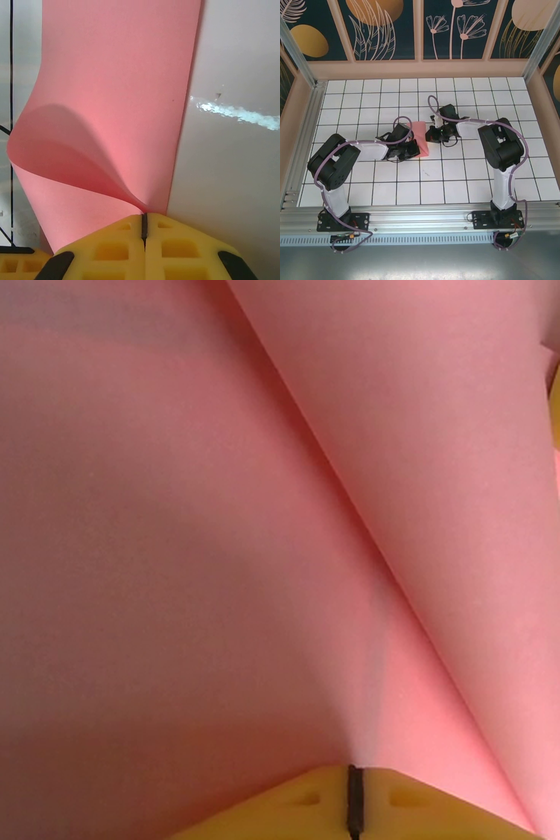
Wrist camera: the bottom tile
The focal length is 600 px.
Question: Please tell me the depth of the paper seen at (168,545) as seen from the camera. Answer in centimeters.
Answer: ~7.2 cm.

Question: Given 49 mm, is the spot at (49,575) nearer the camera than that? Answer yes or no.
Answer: No.

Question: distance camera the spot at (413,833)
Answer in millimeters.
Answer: ~69 mm.

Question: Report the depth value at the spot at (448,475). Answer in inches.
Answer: ~2.9 in.

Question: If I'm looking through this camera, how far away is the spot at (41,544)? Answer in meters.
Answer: ~0.067 m.

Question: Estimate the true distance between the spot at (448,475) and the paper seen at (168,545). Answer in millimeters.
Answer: ~35 mm.

